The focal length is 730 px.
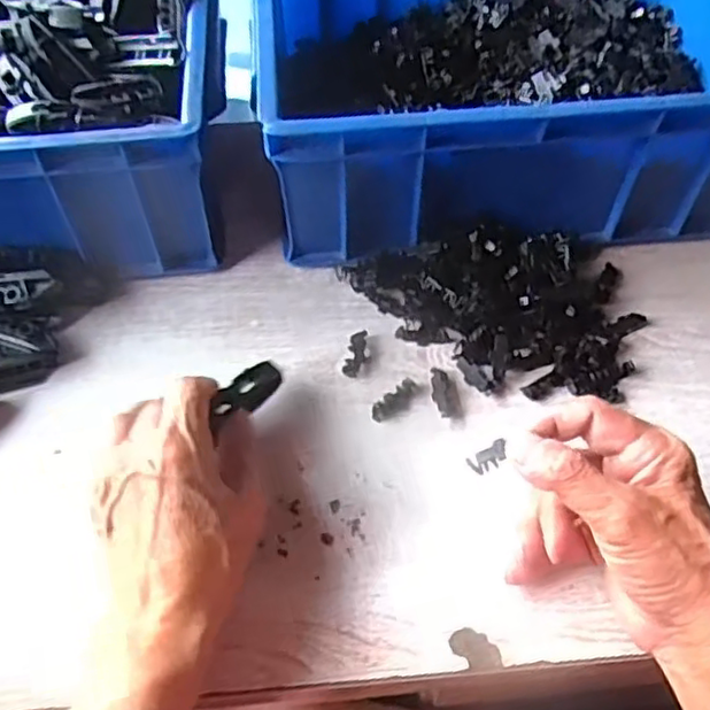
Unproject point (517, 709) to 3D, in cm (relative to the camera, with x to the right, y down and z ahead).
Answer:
(11.9, 26.0, 53.5)

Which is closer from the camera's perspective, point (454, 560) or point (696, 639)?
point (696, 639)

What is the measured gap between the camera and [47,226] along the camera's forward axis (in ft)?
1.56

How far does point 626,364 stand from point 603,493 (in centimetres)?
17.0

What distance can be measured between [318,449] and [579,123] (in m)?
0.26

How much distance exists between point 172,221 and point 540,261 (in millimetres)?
248

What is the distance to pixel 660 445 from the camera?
0.35 metres

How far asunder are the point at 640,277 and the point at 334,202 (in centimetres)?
22.4

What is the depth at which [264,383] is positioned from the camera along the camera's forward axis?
1.462ft

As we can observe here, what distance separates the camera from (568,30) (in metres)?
0.57

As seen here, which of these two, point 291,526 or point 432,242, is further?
point 432,242

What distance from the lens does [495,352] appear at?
0.47m

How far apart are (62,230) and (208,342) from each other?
12.0 cm

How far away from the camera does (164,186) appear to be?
456 mm

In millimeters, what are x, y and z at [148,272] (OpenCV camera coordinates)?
(-145, -58, 514)

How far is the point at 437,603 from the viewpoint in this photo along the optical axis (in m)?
0.39

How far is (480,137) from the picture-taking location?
1.464ft

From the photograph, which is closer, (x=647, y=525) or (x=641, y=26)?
(x=647, y=525)

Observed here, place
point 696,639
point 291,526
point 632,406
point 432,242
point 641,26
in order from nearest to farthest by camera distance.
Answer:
point 696,639 → point 291,526 → point 632,406 → point 432,242 → point 641,26

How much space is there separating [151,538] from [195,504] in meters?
0.03

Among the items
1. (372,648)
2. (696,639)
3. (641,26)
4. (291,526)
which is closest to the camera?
(696,639)

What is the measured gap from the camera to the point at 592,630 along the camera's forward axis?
0.38m

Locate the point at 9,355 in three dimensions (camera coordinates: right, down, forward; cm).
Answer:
(-22.3, 0.0, 47.2)
